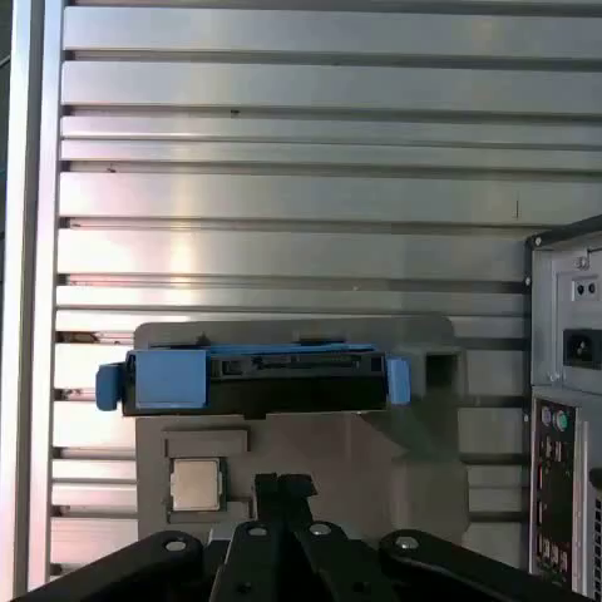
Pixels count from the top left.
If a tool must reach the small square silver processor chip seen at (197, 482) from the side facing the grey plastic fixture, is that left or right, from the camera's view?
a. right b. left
a.
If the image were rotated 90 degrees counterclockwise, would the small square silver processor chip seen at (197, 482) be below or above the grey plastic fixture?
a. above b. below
b.
